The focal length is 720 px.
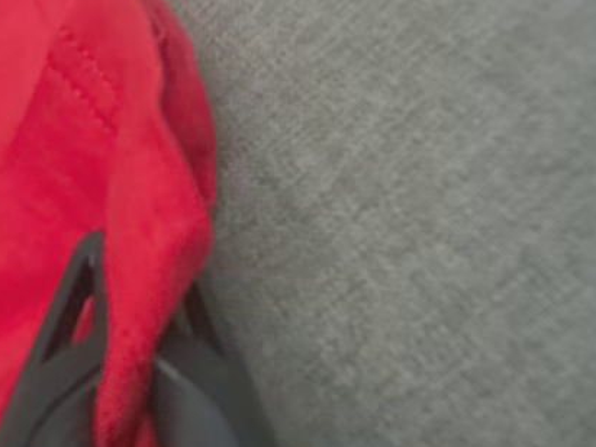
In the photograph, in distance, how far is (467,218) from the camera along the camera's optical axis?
9.0 cm

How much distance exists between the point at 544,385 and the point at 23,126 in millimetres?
81

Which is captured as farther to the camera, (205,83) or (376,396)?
(205,83)

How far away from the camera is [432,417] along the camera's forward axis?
0.084 metres

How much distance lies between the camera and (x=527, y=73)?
92 mm

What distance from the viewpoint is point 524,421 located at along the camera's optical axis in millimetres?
82

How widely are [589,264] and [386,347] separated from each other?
0.074 feet

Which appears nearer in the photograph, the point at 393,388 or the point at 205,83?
the point at 393,388

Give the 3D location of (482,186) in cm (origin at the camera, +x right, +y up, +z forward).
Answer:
(2.1, 0.4, 9.0)

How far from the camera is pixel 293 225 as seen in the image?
3.79 inches

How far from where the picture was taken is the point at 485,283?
0.087 metres

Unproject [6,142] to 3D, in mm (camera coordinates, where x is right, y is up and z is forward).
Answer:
(-48, 13, 112)

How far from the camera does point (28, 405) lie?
70 mm

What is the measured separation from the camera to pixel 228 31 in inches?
4.35

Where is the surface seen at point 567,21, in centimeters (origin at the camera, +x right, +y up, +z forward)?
(3.1, 2.4, 9.3)

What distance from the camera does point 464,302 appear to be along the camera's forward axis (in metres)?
0.087

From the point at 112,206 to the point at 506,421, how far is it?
5.2cm

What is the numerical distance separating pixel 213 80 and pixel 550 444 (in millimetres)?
64

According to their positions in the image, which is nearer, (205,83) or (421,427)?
(421,427)
